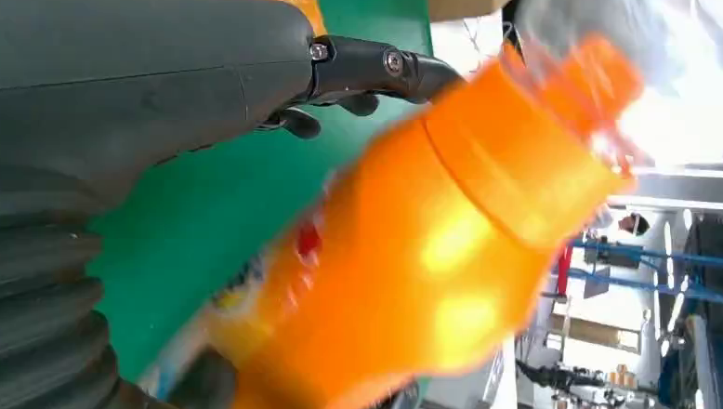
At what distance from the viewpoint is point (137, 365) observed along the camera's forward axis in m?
0.300

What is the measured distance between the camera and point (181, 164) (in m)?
0.323

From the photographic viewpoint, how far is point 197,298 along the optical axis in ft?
1.123

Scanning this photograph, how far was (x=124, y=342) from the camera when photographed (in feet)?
0.958

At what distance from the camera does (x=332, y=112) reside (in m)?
0.483

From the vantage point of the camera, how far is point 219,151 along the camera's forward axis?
1.156 feet

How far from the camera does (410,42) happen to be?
626 millimetres
